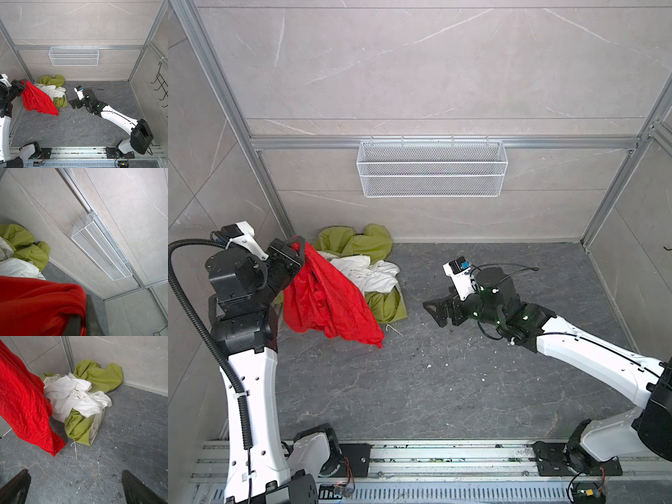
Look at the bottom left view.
1. Quick sanity check: is the white cloth located at column 74, row 397 closer than 20 cm to the end effector tips? (yes/no)
no
